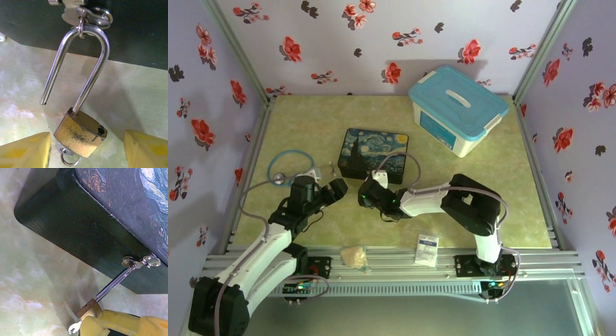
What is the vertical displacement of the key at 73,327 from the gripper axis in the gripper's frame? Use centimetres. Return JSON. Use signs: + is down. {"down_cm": 9.4}
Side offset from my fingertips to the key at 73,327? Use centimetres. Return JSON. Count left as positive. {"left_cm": -1.4}
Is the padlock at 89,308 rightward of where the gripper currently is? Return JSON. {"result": true}
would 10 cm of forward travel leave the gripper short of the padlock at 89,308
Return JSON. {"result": false}
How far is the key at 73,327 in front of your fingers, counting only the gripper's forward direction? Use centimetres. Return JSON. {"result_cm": 6.9}
